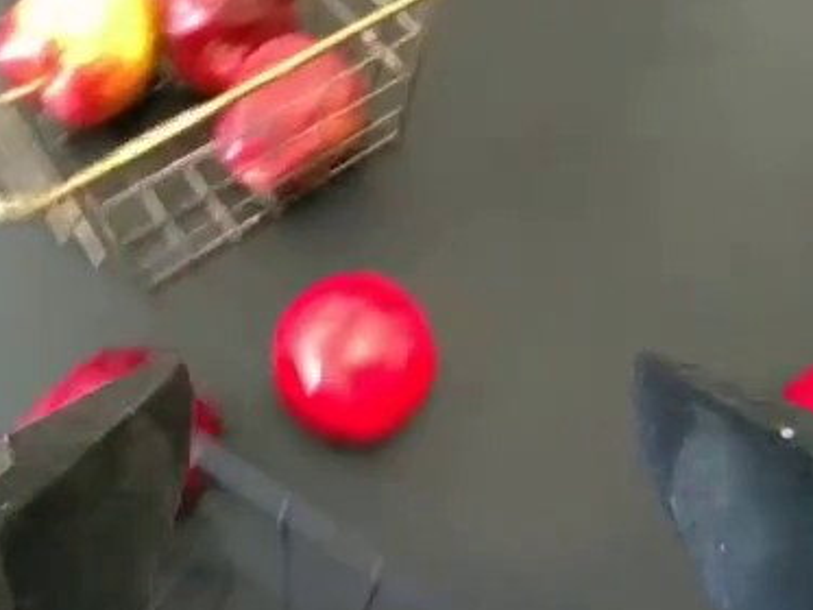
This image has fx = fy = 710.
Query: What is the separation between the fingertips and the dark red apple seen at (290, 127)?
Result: 0.238 metres
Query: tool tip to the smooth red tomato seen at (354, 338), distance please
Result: 0.165 metres
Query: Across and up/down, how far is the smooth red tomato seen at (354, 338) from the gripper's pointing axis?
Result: left by 0.010 metres, down by 0.068 metres
